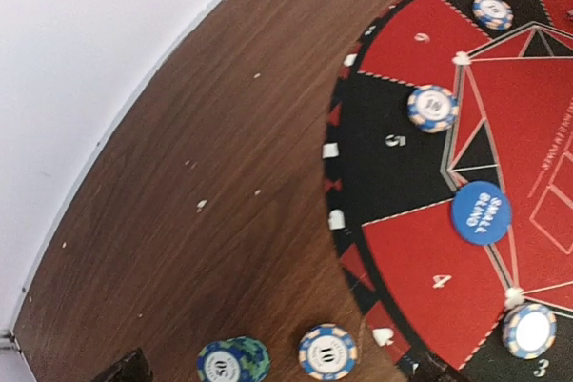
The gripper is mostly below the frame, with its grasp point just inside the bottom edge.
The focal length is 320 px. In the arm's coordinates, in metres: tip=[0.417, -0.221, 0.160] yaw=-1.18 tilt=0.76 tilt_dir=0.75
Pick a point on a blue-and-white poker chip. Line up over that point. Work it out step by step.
Blue-and-white poker chip: pixel (481, 210)
Where the gripper would land: (339, 333)
Error right in the image: about 0.111 m
Error up in the image: about 0.083 m
Image right, in the arm's axes = (cos(yaw), sin(yaw)) = (cos(-1.18), sin(-1.18)) = (0.381, -0.925)
Image up, in the arm's axes = (-sin(yaw), cos(yaw)) = (0.925, 0.381)
Move = error right * image right + error up * image up = 0.111 * (0.381, -0.925) + 0.083 * (0.925, 0.381) = (0.119, -0.071) m
New position = tip + move = (0.417, -0.221) + (0.119, -0.071) = (0.536, -0.292) m
Length of the move = sqrt(0.119^2 + (-0.071)^2) = 0.139 m
Lined up before moving (within 0.02 m)? 0.139 >= 0.02, so no
